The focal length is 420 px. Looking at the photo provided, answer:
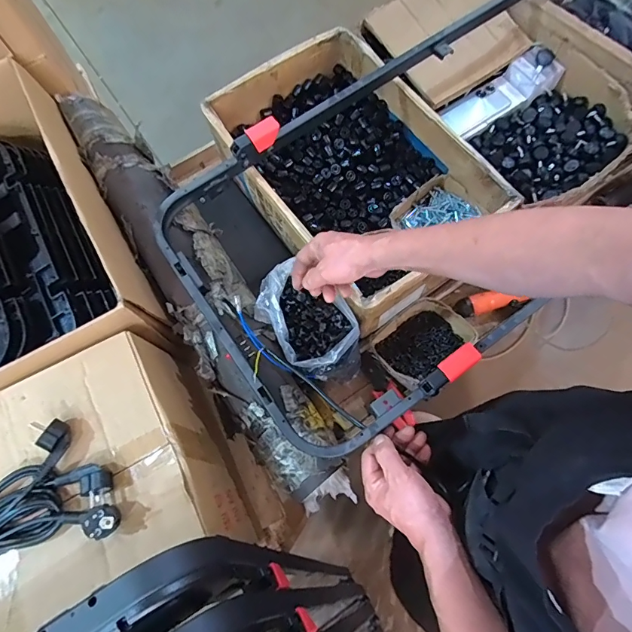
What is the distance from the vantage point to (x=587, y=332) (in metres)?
1.229

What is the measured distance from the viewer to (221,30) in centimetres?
210.0

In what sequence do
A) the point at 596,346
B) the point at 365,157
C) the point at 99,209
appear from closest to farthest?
the point at 99,209
the point at 365,157
the point at 596,346

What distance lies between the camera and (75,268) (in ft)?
2.353

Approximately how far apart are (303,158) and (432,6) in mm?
459

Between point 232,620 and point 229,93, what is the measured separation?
834 millimetres

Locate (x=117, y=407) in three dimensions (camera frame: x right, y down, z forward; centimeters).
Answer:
(-26.0, 12.1, 55.9)

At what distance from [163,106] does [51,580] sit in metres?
1.984

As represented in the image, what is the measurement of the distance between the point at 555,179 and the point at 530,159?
64mm

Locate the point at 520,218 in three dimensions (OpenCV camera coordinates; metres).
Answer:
(0.208, -0.099, 0.424)

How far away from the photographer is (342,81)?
939 mm

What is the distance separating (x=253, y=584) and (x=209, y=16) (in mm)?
2376

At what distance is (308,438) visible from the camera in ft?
1.952

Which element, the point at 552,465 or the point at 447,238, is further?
the point at 447,238

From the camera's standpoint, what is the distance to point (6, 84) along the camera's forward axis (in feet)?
2.528

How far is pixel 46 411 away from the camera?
0.562 meters

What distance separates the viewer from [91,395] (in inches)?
22.31

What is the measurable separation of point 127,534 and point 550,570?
0.455 m

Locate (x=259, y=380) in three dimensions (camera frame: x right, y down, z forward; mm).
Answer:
(-78, 90, 586)

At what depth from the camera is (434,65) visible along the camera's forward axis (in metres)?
0.866

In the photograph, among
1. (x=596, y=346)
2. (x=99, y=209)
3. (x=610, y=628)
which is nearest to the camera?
(x=610, y=628)

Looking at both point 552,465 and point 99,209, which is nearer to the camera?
point 552,465
